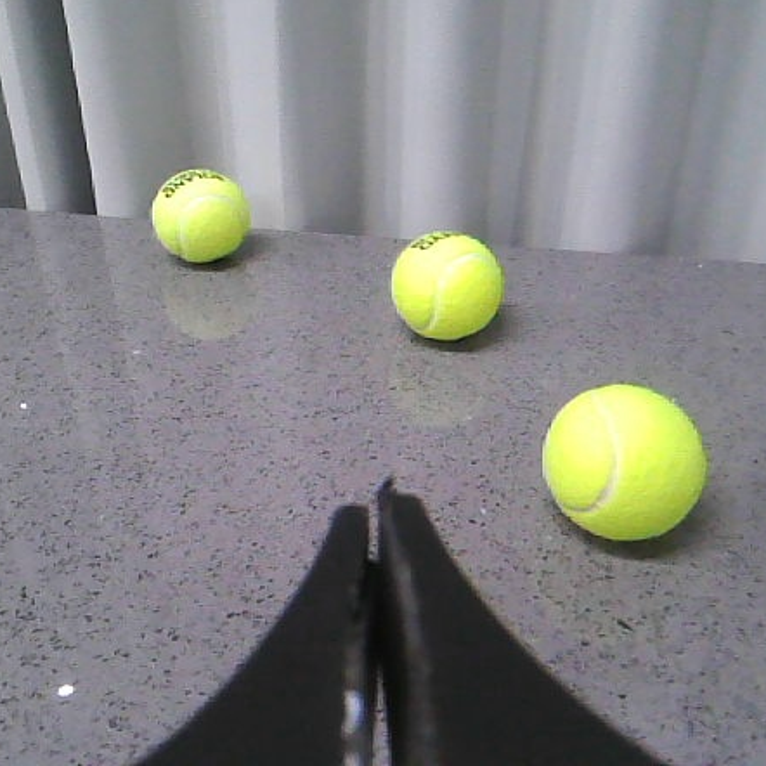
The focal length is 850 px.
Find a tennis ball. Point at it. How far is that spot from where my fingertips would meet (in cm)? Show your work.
Where the fingertips would meet: at (380, 562), depth ≈ 11.7 cm
Tennis ball: at (624, 461), depth ≈ 34.2 cm
Forward = object depth − fingertip depth = 34.2 − 11.7 = 22.5 cm
Right of the fingertips ≈ 9.9 cm
Down from the fingertips ≈ 2.0 cm
Distance = √(forward² + right² + down²) = √(22.5² + 9.9² + 2.0²) = 24.7 cm
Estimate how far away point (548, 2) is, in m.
0.582
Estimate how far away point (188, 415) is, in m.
0.458
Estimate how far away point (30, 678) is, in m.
0.311
